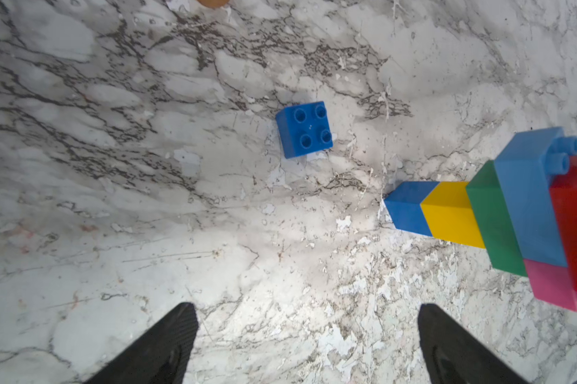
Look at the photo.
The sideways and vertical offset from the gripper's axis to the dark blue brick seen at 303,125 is 0.1 cm to the left and 4.9 cm up.
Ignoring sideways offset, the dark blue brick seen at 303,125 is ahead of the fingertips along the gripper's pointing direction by 9.7 cm.
